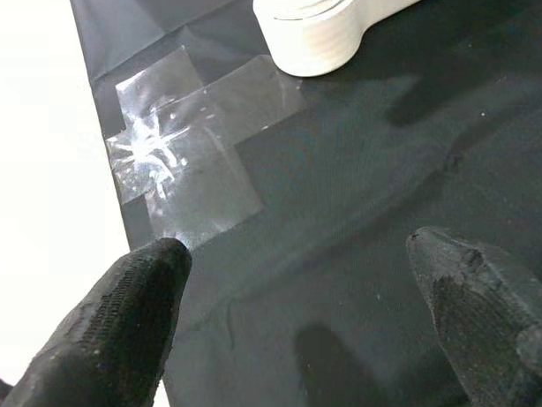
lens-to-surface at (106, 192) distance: 9.3 inches
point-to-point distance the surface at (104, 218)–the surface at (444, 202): 7.7 inches
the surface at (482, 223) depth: 6.2 inches
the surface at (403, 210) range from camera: 6.7 inches
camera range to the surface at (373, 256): 6.5 inches
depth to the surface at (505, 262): 2.6 inches
